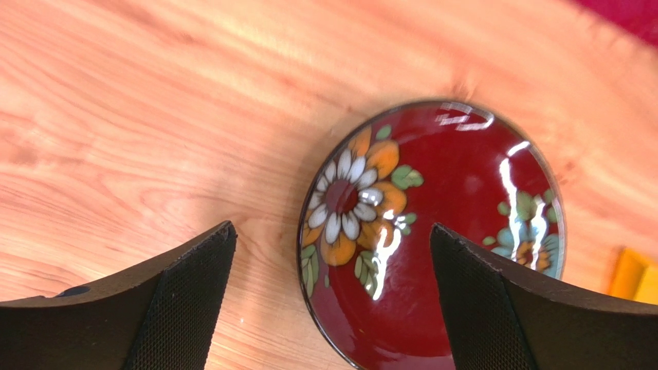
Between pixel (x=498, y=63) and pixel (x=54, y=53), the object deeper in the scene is pixel (x=498, y=63).
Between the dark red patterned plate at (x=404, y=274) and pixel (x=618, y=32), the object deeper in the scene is pixel (x=618, y=32).
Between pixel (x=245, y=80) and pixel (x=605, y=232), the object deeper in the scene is pixel (x=605, y=232).
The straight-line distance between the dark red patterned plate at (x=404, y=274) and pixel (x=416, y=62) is 12.5 cm.
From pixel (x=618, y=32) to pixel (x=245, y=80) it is 25.2 cm.
